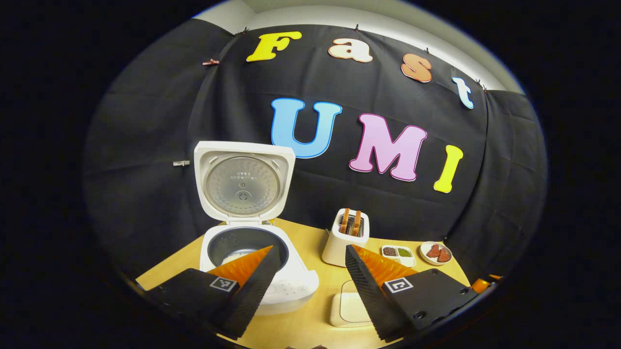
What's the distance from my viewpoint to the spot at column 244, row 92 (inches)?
It's roughly 26.2 inches from the lens.
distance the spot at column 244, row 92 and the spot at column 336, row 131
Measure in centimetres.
It's about 54.0 centimetres.
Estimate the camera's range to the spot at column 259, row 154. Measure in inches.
Approximately 13.1 inches.
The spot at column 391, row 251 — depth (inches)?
Roughly 20.2 inches from the viewpoint.
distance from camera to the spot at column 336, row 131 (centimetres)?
It's roughly 64.9 centimetres from the lens.
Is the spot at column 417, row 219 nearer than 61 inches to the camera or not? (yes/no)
Yes.
